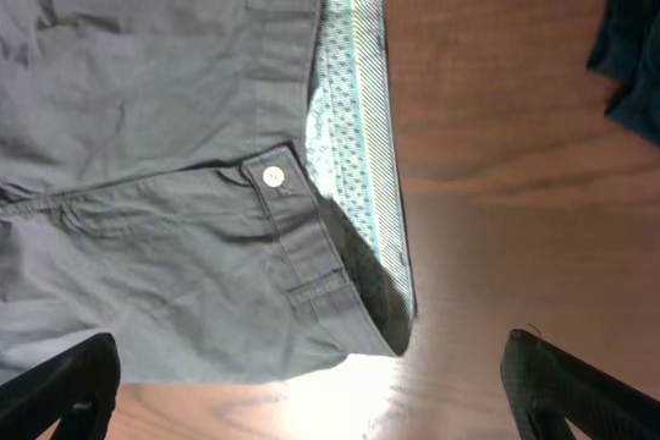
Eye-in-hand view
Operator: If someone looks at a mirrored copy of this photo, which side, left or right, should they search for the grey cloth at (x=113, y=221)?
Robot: right
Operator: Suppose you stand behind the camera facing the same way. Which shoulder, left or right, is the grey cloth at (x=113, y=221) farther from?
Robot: right
